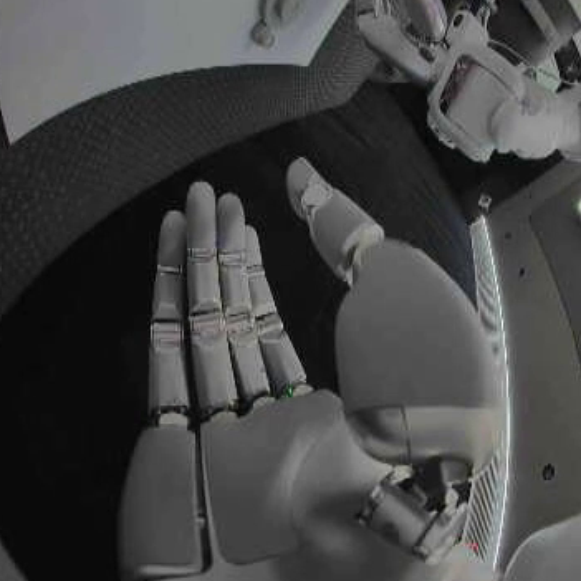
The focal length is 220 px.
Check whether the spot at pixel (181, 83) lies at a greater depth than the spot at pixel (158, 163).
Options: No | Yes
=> No
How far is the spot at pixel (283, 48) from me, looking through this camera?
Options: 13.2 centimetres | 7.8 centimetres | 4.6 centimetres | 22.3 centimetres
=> 22.3 centimetres
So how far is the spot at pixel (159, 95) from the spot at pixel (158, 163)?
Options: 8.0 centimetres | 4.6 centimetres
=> 8.0 centimetres
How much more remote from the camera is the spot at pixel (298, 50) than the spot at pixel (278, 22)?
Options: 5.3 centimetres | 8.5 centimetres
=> 8.5 centimetres
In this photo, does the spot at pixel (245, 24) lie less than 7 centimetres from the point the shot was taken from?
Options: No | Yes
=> No
